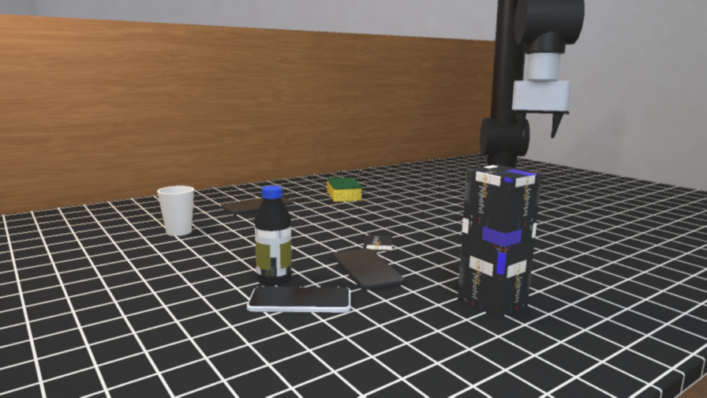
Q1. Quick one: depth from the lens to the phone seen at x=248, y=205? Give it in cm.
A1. Approx. 121.7 cm.

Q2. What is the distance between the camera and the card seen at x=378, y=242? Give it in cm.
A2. Approx. 99.7 cm.

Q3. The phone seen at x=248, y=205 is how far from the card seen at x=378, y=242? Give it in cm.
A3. Approx. 37.3 cm.

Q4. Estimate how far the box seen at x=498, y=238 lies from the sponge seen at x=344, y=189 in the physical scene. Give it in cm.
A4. Approx. 64.3 cm.

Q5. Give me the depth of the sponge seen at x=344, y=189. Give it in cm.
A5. Approx. 128.8 cm.

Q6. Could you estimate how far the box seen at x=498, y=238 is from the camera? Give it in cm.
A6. Approx. 68.6 cm.

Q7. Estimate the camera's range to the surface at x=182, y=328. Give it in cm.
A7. Approx. 66.8 cm.

